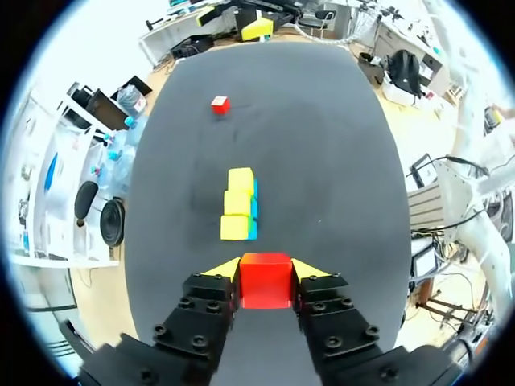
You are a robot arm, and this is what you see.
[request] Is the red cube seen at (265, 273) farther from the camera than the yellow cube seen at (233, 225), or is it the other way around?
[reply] the yellow cube
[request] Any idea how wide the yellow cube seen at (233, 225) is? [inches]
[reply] 1.4 inches
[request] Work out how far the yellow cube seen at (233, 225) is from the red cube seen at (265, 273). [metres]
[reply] 0.129 metres
